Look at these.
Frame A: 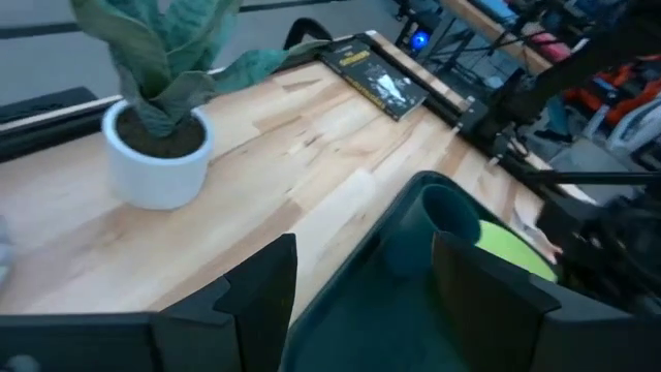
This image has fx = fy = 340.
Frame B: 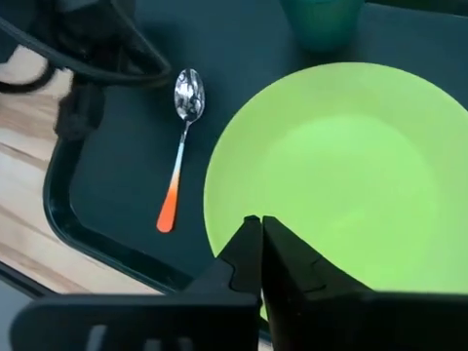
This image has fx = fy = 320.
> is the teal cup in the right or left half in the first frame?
Right.
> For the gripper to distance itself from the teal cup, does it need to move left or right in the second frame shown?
Left.
